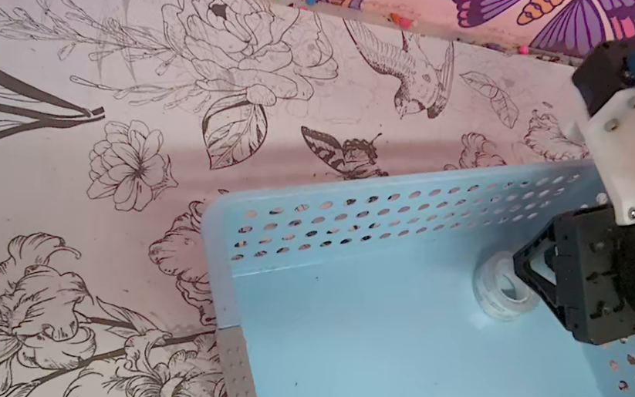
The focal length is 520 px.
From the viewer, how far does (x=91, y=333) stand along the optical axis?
293mm

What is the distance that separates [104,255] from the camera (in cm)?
31.8

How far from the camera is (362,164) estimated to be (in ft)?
1.336

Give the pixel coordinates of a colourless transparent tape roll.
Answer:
(505, 293)

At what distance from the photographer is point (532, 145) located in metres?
0.471

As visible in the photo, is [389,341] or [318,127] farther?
[318,127]

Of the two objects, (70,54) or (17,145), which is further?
(70,54)

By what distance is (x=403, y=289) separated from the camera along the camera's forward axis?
35.9 cm

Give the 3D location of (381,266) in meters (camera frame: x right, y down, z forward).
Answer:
(0.045, 0.046, 0.362)

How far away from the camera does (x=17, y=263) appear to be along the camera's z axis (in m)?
0.302

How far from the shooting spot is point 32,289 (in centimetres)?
29.7

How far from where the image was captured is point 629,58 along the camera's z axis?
27.1 cm

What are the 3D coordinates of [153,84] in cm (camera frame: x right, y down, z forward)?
(-11.6, -7.3, 39.0)

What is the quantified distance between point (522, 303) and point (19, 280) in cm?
32.3

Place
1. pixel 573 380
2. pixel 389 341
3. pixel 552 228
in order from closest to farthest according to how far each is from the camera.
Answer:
pixel 552 228, pixel 389 341, pixel 573 380

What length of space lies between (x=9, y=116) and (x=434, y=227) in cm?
28.5

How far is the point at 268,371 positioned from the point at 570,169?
23.3 cm

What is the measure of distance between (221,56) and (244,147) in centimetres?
7.7
